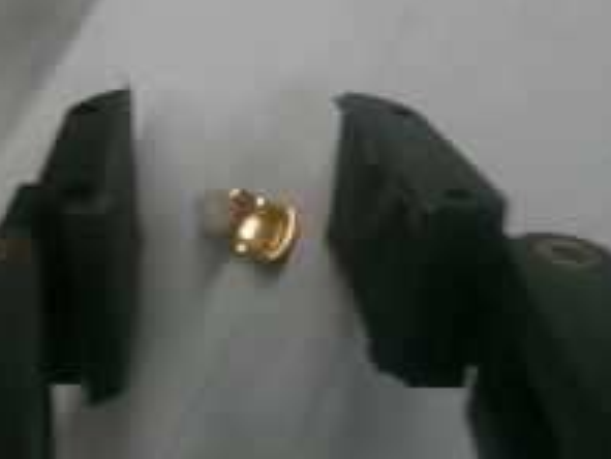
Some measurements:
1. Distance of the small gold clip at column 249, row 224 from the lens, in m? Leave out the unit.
0.106
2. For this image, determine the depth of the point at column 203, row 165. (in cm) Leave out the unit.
10.8
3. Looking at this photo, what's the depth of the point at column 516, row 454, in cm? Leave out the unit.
7.2
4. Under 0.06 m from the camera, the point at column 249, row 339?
no
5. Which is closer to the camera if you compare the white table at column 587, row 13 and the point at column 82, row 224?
point at column 82, row 224
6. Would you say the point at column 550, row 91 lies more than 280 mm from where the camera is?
no
